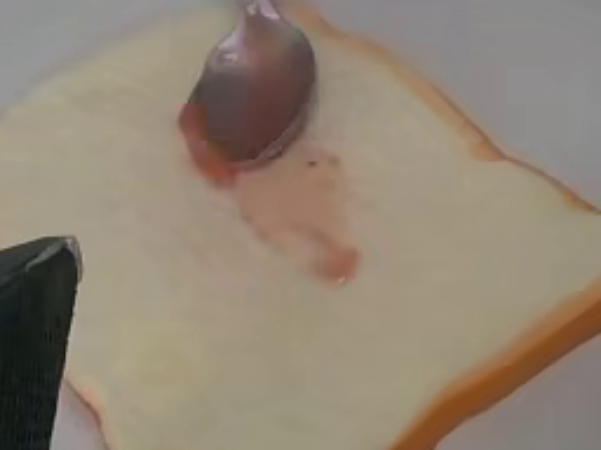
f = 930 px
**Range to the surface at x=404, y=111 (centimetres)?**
That's 22.3 cm.

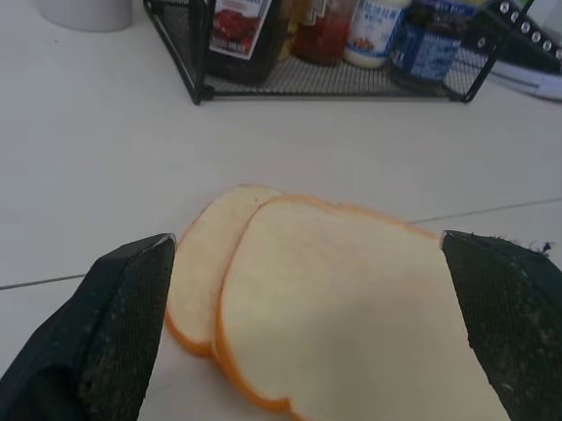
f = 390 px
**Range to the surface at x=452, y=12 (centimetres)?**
That's 35.6 cm.

